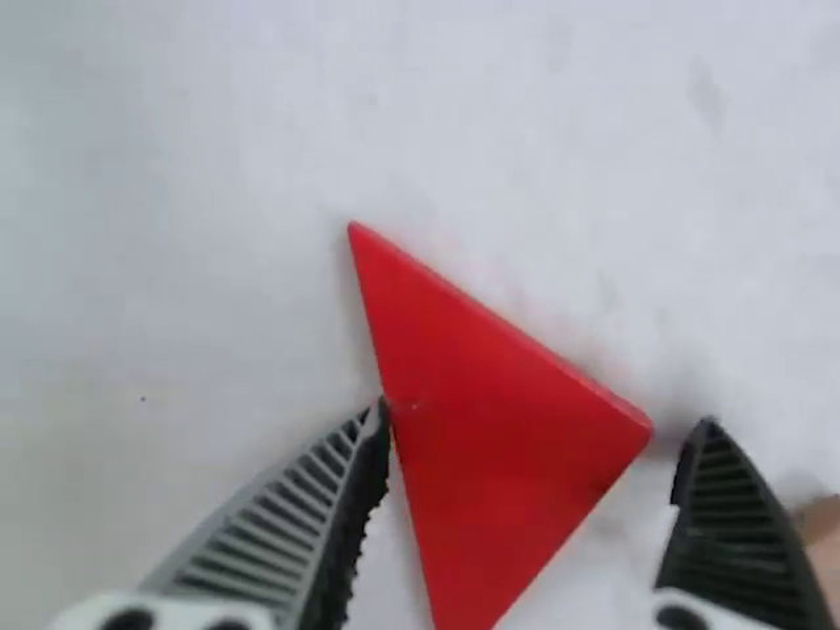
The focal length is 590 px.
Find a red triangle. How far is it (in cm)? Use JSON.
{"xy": [512, 442], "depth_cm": 12.1}
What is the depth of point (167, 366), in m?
0.129
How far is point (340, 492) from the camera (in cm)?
9.7
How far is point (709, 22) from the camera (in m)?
0.110
